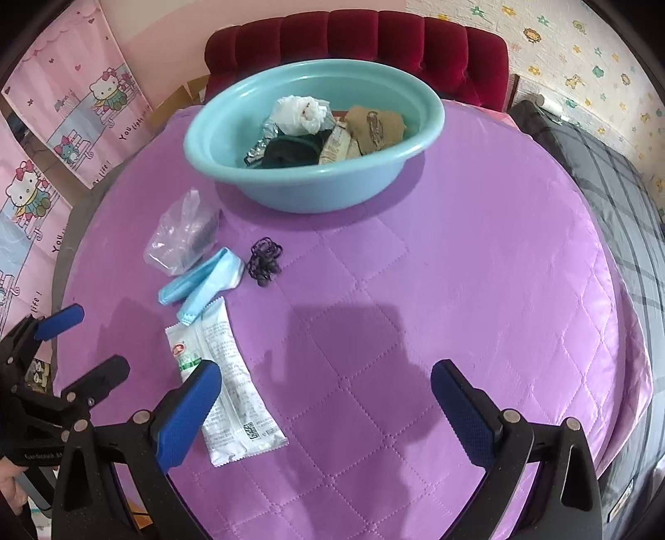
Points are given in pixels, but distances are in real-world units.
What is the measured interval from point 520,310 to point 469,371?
80mm

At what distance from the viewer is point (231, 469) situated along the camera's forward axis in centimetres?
17.3

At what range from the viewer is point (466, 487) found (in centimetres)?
14.1

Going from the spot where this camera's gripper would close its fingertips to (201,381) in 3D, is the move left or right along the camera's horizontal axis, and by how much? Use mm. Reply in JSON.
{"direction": "left", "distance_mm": 53}

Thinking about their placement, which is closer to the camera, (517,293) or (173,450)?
(173,450)

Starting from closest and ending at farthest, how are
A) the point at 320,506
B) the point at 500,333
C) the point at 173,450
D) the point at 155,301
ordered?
the point at 173,450, the point at 320,506, the point at 500,333, the point at 155,301

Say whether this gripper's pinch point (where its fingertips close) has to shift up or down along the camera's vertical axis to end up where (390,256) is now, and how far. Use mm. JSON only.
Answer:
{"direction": "up", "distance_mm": 65}

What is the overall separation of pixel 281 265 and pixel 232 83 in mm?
1021

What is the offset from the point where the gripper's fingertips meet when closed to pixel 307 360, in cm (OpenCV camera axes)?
(-1.8, 2.3, 7.5)

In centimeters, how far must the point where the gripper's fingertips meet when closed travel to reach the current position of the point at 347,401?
8.0

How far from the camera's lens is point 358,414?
0.182 m

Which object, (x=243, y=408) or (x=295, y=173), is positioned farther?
(x=243, y=408)

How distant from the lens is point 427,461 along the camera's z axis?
15.8 centimetres

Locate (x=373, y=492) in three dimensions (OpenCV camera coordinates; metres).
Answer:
(0.036, 0.165, 0.155)

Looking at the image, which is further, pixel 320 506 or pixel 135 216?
pixel 135 216

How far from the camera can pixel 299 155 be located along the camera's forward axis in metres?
0.243

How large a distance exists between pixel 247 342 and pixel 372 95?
334mm

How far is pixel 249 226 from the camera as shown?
0.263 m

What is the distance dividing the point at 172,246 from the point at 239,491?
0.726 feet

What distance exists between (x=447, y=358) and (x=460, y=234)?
0.406 ft

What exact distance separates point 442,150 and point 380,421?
0.323 m

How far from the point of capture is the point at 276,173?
0.157 m

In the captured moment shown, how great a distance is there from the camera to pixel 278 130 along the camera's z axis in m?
0.274

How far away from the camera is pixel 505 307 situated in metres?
0.193

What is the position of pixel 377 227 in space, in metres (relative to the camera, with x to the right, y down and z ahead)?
(0.049, -0.060, 0.244)

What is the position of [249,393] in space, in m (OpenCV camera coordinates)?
(-0.063, 0.085, 0.187)

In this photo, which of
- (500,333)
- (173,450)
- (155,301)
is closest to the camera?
(173,450)
